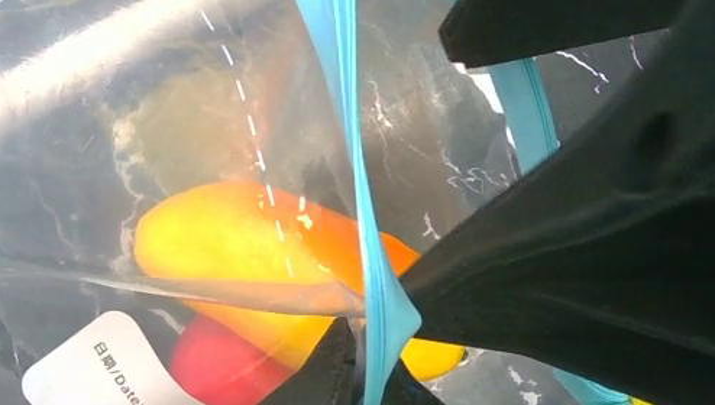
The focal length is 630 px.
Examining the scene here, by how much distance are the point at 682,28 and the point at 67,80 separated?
0.29m

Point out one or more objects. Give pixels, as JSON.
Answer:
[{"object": "light-blue zipper", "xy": [323, 52]}, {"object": "white label", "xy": [107, 385]}]

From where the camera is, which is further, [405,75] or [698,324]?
[405,75]

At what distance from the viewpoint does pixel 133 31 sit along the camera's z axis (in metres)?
0.30

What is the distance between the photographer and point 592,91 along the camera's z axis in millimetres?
357

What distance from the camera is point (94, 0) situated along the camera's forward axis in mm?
307

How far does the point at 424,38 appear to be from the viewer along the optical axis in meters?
0.35

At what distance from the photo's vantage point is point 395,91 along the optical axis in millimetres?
343

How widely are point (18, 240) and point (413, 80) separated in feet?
0.70

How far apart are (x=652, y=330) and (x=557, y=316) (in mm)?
17

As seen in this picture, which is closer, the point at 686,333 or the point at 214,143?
the point at 686,333

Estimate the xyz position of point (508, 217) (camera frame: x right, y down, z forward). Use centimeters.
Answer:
(2.2, 0.2, 9.2)

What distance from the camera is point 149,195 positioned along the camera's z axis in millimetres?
297

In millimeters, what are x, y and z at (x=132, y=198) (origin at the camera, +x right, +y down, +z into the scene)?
(-105, -1, 296)

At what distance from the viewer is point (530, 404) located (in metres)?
0.33

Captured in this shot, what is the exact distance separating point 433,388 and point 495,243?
25.0 centimetres

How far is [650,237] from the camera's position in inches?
3.29

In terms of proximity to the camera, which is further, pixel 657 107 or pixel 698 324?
pixel 698 324
